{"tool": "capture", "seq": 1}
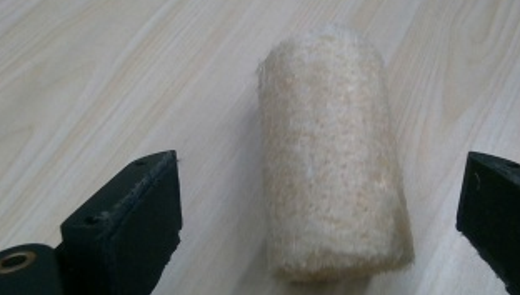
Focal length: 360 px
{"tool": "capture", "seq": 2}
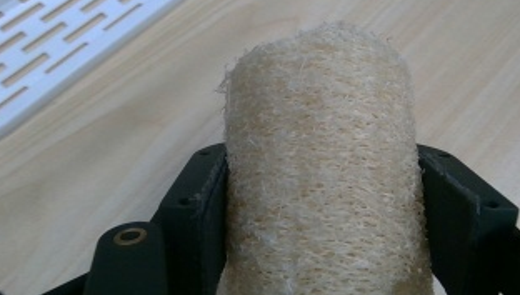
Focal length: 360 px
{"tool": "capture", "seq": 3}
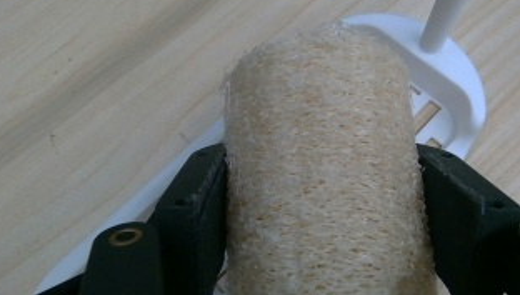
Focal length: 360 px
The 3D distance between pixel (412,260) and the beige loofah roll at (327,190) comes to 0.019 meters.
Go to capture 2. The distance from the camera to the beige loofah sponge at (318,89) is 0.065 meters.
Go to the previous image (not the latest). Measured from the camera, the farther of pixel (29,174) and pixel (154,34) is pixel (154,34).
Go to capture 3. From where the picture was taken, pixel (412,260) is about 0.060 meters away.
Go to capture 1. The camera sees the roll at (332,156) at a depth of 0.106 meters.
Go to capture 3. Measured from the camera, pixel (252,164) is 0.068 meters away.
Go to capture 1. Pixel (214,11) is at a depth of 0.197 meters.
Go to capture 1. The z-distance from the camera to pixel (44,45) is 0.191 meters.
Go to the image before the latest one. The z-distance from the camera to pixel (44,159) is 0.152 meters.
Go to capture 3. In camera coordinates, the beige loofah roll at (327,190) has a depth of 0.060 meters.
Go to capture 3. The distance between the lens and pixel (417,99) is 0.124 meters.
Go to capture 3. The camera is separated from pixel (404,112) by 0.072 meters.
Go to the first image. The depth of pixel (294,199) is 0.106 meters.
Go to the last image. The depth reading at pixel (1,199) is 0.137 meters.
